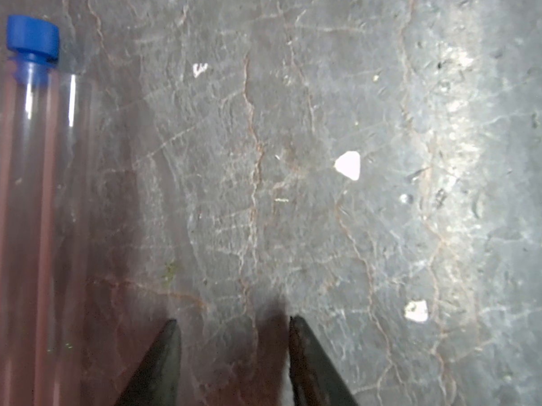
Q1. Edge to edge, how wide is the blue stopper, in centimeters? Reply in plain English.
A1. It measures about 1.1 cm.

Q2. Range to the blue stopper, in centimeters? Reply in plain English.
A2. Looks like 9.8 cm.

